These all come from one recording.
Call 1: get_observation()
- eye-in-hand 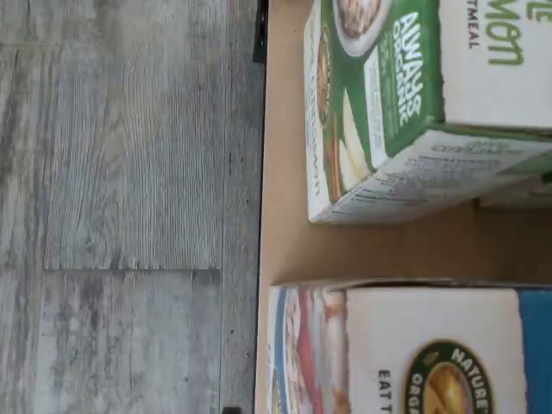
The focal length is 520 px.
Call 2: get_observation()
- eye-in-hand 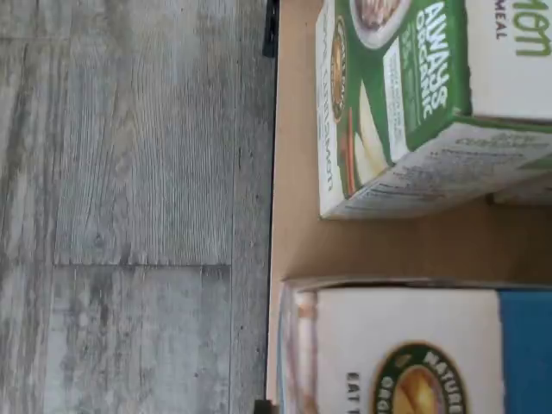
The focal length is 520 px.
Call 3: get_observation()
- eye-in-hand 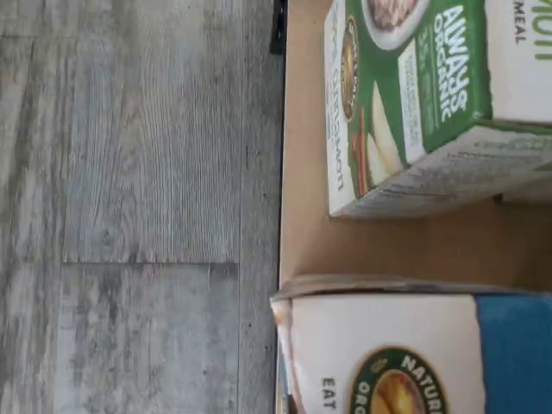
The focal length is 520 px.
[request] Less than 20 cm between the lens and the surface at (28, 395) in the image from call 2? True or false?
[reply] false
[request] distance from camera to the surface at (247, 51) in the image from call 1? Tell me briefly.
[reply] Depth: 42.9 cm.
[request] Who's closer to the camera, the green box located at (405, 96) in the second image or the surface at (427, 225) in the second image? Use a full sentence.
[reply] The closer one is the green box located at (405, 96) in the second image.
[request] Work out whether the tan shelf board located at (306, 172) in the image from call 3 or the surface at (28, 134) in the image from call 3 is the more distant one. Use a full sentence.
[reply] I think the surface at (28, 134) in the image from call 3.
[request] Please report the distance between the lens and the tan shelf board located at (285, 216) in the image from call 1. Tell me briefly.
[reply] It's roughly 32.8 cm from the lens.
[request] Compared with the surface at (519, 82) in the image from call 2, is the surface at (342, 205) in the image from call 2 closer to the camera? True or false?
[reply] false
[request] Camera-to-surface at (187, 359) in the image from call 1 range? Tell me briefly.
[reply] Its depth is about 38.8 cm.
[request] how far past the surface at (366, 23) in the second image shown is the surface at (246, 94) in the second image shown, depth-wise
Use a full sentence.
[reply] The surface at (246, 94) in the second image shown is 21.8 cm farther back.
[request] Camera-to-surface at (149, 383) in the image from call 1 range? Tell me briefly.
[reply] Depth: 38.3 cm.
